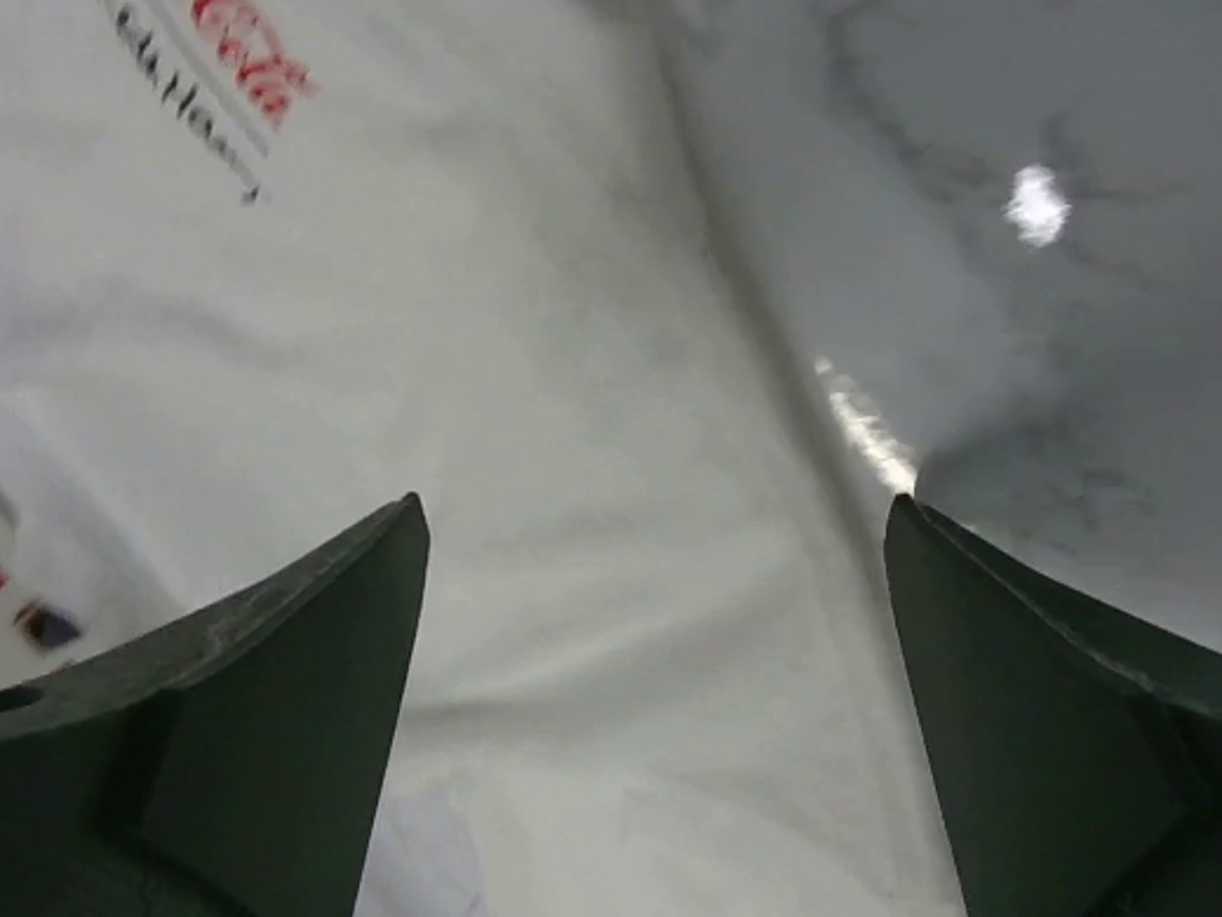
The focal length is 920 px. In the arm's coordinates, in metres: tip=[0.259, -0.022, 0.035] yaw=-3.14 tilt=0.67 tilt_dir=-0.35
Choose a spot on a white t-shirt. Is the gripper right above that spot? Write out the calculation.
White t-shirt: pixel (306, 217)
Spot straight below the gripper: (747, 433)
Gap right in the image ~ -0.122 m
Gap up in the image ~ 0.009 m
Image right, in the arm's axes = (cos(yaw), sin(yaw)) = (cos(-3.14), sin(-3.14)) = (-1.000, -0.002)
Image up, in the arm's axes = (-sin(yaw), cos(yaw)) = (0.002, -1.000)
Move = gap right * image right + gap up * image up = -0.122 * (-1.000, -0.002) + 0.009 * (0.002, -1.000) = (0.122, -0.009) m
Target = tip + move = (0.259, -0.022) + (0.122, -0.009) = (0.381, -0.031) m
Length of the move = sqrt(0.122**2 + (-0.009)**2) = 0.122 m
Lined up (within 0.02 m)? 0.122 >= 0.02, so no
